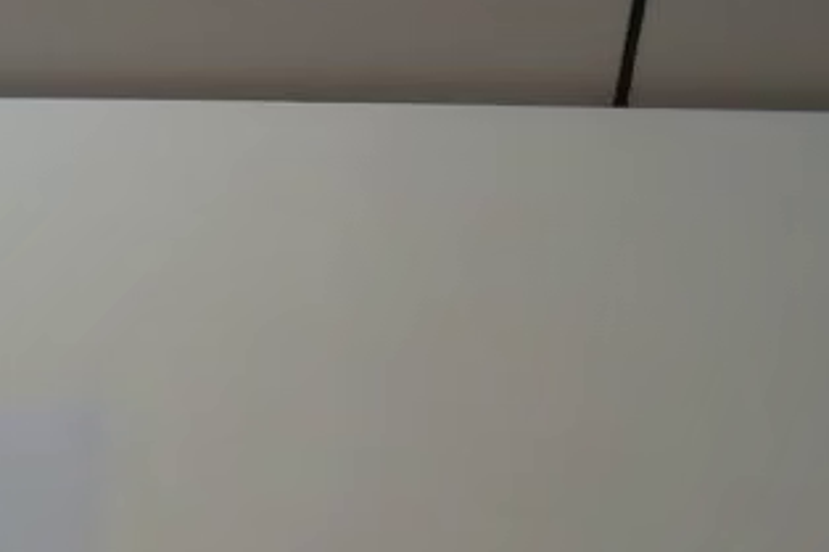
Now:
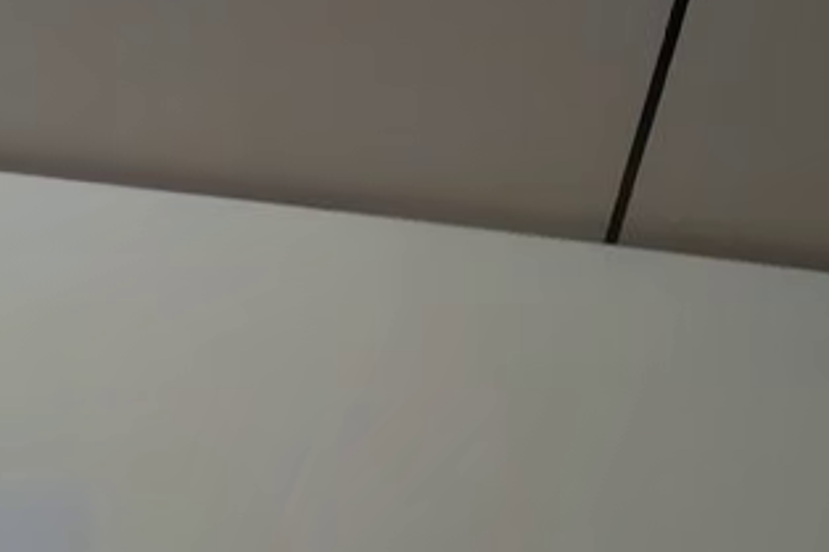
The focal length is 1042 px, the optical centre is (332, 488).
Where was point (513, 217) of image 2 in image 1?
[516, 92]
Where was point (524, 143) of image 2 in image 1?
[519, 10]
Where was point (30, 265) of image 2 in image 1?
[16, 191]
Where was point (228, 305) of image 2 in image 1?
[221, 211]
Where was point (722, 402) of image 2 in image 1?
[750, 263]
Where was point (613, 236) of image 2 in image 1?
[624, 101]
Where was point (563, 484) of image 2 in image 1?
[583, 362]
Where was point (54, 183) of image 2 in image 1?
[35, 106]
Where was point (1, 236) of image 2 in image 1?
out of view
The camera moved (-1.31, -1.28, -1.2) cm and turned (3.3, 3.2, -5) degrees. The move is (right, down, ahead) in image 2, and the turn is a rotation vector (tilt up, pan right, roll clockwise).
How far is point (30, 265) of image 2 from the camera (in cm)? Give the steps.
Same point in image 1: (16, 191)
Lens distortion: small
With the camera's turn undone = (16, 191) rotated by (-3.3, -3.2, 5) degrees = (-18, 221)
Parallax in x = -18 - 30 = -48 px
Pixels from centre = -18 - 332 = -350 px
Depth = (focal length * move right - pixels from centre * move ahead) / parallax = (1042 * (-1.31) - (-350) * (-1.2)) / (-48) = (-1365.02 - 420) / (-48) = -1785.02 / (-48) = 37.2 cm
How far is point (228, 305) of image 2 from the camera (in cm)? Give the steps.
Same point in image 1: (221, 211)
Lens distortion: small
With the camera's turn undone = (221, 211) rotated by (-3.3, -3.2, 5) degrees = (186, 262)
Parallax in y = 262 - 305 = -43 px
Pixels from centre = 262 - 488 = -226 px
Depth = (focal length * move down - pixels from centre * move ahead) / parallax = (1042 * (-1.28) - (-226) * (-1.2)) / (-43) = (-1333.76 - 271.2) / (-43) = -1604.96 / (-43) = 37.3 cm
